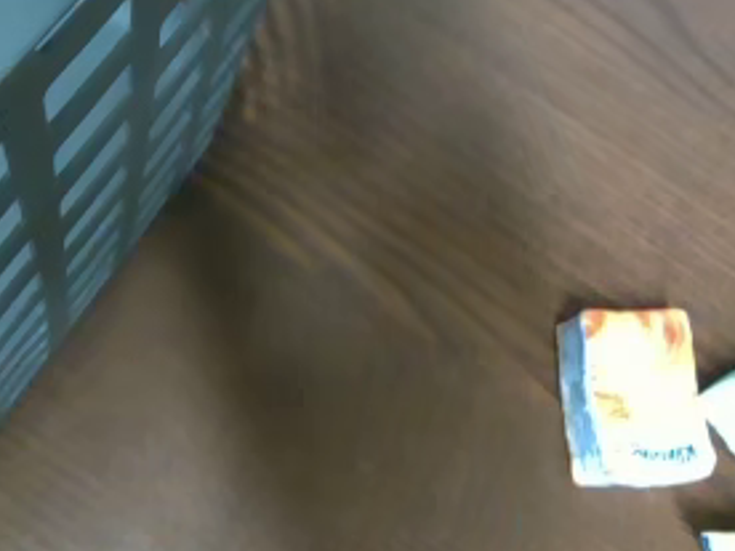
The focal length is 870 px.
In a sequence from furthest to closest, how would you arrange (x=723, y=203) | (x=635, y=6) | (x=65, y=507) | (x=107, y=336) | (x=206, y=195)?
(x=635, y=6), (x=723, y=203), (x=206, y=195), (x=107, y=336), (x=65, y=507)

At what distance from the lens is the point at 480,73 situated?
0.43 meters

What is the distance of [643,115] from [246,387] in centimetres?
24.7

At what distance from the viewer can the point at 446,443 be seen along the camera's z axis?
1.196 ft

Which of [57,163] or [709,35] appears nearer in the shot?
[57,163]

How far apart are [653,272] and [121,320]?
9.73 inches

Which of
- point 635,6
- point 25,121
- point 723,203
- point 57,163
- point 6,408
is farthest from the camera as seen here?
point 635,6

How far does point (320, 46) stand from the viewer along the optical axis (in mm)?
417

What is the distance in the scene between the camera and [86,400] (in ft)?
1.11

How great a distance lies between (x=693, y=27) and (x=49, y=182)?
0.41 meters

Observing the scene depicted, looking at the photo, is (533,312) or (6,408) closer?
(6,408)

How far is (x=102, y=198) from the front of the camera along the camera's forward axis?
22.6cm

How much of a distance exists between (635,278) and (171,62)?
27.5cm

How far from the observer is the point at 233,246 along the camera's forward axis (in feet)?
1.22

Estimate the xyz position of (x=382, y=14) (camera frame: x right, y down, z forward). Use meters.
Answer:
(0.007, -0.127, 0.432)

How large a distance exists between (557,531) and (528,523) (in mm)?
13

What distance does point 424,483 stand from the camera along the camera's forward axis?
0.36 metres

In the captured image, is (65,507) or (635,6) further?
(635,6)

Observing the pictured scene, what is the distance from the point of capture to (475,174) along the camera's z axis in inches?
16.25

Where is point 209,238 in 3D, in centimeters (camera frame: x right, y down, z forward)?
(-6.8, -1.5, 37.2)

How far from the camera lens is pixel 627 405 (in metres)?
0.36

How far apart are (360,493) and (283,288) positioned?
0.09m

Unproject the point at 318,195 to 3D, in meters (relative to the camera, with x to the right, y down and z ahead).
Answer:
(-0.022, -0.035, 0.391)
